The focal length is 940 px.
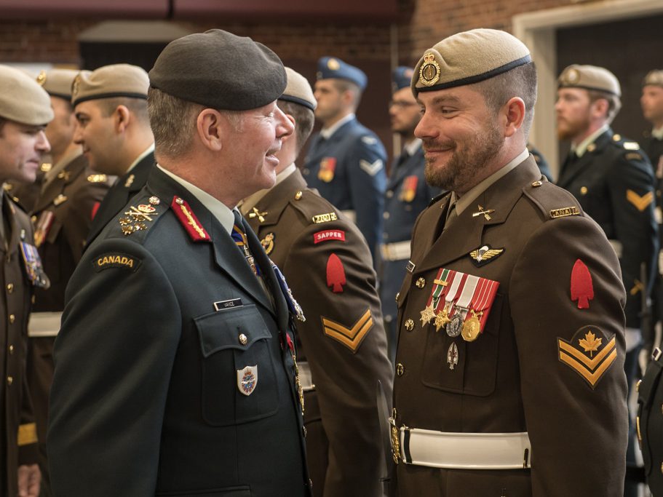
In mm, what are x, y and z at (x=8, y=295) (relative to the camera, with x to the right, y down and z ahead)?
(-980, 141, 2844)

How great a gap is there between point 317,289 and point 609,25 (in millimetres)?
6943

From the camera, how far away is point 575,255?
1.88 metres

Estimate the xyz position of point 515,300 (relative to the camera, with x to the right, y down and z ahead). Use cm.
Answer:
(37, 10, 189)

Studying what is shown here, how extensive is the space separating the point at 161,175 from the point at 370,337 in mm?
931

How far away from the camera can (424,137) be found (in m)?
2.13

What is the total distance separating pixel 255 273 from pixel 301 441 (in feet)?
1.10

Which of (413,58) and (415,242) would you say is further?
(413,58)

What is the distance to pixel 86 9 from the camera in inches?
359

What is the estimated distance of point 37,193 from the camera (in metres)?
4.51

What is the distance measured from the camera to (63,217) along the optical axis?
3531 millimetres

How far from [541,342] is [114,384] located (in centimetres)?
83

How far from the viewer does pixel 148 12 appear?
30.6ft

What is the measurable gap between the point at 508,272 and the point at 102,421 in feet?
2.82

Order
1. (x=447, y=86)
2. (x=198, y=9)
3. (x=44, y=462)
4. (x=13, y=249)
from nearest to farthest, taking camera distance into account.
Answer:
(x=447, y=86) < (x=13, y=249) < (x=44, y=462) < (x=198, y=9)

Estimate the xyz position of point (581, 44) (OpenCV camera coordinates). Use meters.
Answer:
(2.35, -1.92, 8.81)

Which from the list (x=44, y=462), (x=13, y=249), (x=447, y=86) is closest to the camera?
(x=447, y=86)

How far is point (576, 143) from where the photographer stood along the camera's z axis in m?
5.37

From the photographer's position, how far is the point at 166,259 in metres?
1.65

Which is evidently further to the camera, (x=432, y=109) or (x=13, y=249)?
(x=13, y=249)

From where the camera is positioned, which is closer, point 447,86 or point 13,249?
point 447,86

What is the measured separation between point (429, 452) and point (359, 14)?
857 centimetres

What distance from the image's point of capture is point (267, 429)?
1720 millimetres
